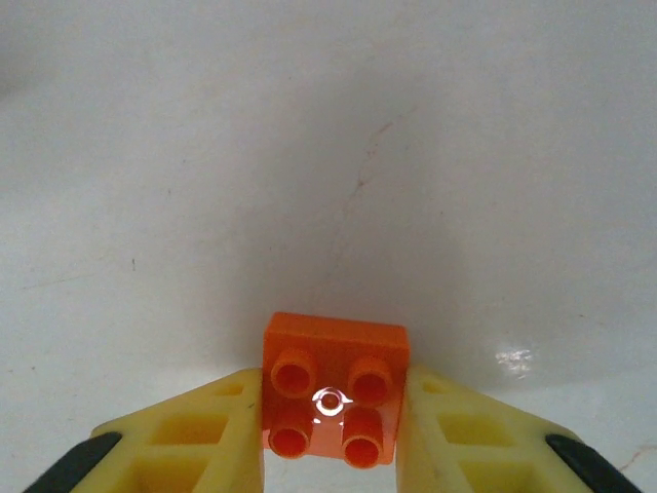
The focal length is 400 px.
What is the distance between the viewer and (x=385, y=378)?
3.25 inches

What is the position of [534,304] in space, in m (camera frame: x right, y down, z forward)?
(0.046, 0.013, 0.089)

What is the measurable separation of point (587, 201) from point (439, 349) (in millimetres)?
44

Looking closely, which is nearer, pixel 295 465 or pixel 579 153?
pixel 579 153

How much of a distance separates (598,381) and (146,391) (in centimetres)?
11.1

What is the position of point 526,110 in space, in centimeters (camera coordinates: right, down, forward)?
(3.9, -2.7, 7.8)

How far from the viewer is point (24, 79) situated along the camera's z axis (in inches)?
3.34

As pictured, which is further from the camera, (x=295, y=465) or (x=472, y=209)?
(x=295, y=465)

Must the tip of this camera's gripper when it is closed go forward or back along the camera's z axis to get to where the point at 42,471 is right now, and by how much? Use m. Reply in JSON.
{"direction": "forward", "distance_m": 0.021}

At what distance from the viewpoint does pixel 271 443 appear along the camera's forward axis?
0.088 meters

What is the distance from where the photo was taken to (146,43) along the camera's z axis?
0.265ft

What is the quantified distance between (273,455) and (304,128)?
0.273 ft

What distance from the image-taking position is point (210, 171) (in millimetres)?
87

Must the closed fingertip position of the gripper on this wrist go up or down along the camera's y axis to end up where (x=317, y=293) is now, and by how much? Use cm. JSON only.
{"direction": "up", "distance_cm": 2.3}

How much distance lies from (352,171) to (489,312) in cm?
4.4

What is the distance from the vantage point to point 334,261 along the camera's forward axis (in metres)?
0.090

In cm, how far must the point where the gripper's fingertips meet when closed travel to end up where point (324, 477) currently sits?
3.0

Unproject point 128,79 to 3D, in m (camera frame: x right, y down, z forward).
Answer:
(-0.041, -0.035, 0.083)

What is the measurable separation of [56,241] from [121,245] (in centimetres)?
1.6

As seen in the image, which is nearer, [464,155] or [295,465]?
[464,155]

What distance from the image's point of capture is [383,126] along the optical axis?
0.081 meters

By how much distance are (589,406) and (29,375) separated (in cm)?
14.2

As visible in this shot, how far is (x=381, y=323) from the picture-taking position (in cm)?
9.3

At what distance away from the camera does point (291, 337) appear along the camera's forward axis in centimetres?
8.6

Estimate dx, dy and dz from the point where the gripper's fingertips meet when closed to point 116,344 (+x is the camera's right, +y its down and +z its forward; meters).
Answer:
(-0.054, -0.009, 0.007)
